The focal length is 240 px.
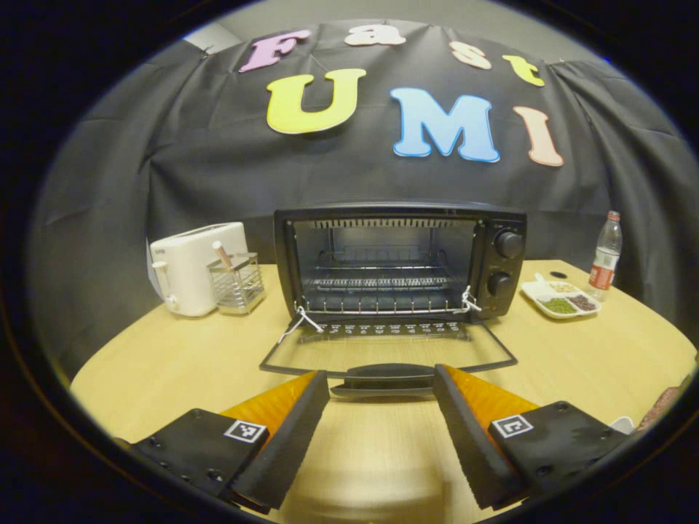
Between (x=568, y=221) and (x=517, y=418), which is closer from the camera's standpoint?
(x=517, y=418)

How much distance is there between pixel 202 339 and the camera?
1.063 ft

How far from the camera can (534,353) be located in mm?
226

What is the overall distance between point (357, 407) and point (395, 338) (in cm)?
14.3

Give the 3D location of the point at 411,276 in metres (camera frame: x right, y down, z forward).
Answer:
(0.124, 0.032, 0.453)

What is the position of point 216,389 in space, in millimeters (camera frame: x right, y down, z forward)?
(-173, 177, 214)

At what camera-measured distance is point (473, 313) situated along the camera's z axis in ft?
1.031

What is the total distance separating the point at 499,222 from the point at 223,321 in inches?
19.62

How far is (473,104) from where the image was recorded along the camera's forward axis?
1.729 ft

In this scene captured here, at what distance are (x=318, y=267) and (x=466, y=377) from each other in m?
0.367

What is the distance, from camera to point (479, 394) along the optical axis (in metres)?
0.087

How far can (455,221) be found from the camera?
274mm

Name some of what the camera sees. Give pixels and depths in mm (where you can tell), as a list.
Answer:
- round wooden counter [183, 364]
- black electric oven [400, 260]: 523 mm
- plastic bottle [604, 252]
- white divided dish [559, 299]: 320 mm
- white toaster [196, 266]: 365 mm
- clear wire-framed holder [237, 282]

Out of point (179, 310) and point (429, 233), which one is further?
point (429, 233)

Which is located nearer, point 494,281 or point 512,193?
point 494,281

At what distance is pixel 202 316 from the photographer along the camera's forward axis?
0.399m

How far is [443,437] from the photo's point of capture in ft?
0.459

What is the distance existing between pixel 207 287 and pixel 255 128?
572 millimetres
